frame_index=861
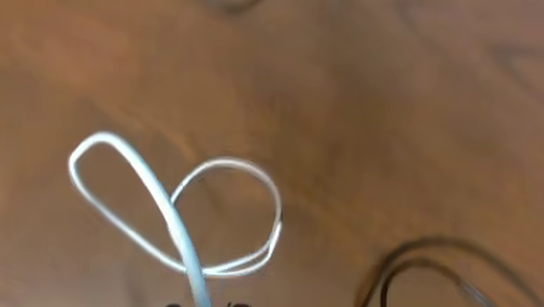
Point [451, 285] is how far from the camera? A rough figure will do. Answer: ~0.42 m
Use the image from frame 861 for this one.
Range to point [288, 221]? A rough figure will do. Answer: ~0.41 m
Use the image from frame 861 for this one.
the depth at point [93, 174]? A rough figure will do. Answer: ~0.39 m
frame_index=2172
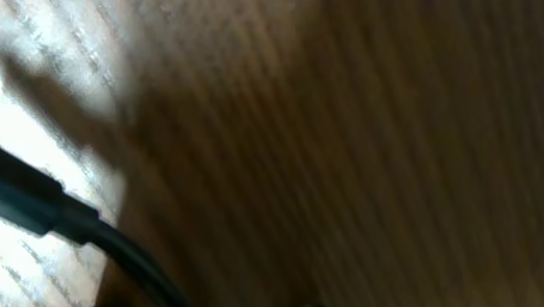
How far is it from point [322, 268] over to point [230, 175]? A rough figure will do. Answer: ~0.03 m
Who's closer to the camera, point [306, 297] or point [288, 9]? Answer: point [288, 9]
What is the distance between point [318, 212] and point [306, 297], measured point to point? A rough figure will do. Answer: ~0.02 m
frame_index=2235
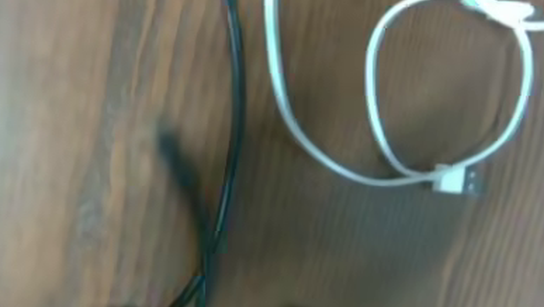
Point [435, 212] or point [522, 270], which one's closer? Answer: point [435, 212]
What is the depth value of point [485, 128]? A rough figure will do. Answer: ~0.26 m
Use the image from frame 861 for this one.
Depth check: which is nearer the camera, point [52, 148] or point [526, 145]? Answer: point [52, 148]
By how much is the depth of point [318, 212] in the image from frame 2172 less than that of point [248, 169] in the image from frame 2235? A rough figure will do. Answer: 0.10 m
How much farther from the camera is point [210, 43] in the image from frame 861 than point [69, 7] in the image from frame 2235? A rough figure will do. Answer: 0.30 m
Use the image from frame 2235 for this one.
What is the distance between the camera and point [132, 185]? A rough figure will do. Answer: ~0.17 m
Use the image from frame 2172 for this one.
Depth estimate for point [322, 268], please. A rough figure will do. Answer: ~0.09 m
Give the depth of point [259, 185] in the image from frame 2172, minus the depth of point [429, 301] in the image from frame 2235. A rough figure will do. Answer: -0.17 m
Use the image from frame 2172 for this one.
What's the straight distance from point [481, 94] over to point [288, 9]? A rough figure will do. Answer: ~0.04 m
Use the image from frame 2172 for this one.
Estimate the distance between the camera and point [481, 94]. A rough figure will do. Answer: ~0.08 m
